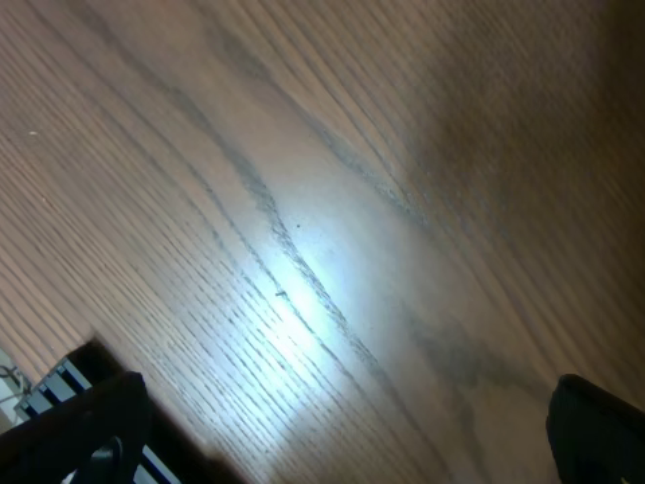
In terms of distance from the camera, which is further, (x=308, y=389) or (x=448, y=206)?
(x=308, y=389)

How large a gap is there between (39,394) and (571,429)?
29.0 centimetres

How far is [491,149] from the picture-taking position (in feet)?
0.68

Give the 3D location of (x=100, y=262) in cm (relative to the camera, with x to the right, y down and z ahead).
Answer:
(-13.2, 1.2, 26.6)

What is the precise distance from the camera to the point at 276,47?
22.2 cm

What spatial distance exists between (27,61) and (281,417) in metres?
0.25

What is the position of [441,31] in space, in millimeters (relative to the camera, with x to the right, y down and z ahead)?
(57, -100, 204)

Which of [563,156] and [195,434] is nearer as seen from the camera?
[563,156]

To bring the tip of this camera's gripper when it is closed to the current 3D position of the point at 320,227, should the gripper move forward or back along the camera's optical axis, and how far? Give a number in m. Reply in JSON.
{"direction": "forward", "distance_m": 0.138}

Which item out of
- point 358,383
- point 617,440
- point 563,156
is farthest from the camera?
point 358,383

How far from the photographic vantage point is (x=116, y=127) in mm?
248

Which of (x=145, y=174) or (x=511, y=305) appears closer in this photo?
(x=511, y=305)

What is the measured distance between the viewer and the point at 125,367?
0.28 metres

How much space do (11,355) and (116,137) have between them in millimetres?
166

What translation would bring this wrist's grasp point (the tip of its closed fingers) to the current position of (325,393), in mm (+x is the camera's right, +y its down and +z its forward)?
(-2, 53, 155)

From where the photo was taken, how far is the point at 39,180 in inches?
10.40

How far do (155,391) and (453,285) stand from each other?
0.630 ft

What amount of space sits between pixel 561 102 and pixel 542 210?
5.1 centimetres

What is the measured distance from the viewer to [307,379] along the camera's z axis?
0.25 metres

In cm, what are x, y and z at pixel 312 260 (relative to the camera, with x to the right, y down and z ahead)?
(-0.5, 1.0, 23.7)

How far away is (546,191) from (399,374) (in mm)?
122

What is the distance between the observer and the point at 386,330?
0.24m

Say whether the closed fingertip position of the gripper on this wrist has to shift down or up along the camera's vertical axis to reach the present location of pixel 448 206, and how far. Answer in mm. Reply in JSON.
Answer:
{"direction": "up", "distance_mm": 52}

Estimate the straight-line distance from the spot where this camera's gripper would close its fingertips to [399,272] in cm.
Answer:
14.0

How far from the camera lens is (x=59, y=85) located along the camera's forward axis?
0.25m

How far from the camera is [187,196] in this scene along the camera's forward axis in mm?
246

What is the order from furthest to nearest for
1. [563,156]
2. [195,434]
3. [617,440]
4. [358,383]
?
[195,434], [358,383], [563,156], [617,440]
